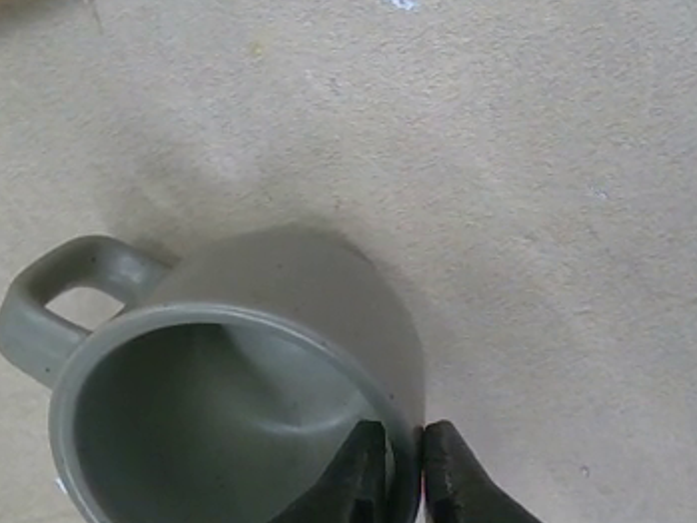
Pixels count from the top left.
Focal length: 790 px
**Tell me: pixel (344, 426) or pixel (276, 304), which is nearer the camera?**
Pixel (276, 304) is nearer the lens.

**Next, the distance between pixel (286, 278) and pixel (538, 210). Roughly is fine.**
My estimate is 57 mm.

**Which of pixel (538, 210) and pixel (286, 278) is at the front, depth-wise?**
It's pixel (286, 278).

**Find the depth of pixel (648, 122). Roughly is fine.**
I'd say 155 mm.

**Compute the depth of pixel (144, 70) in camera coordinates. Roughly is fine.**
169 mm.

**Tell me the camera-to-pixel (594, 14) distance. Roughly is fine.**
It's about 150 mm away.

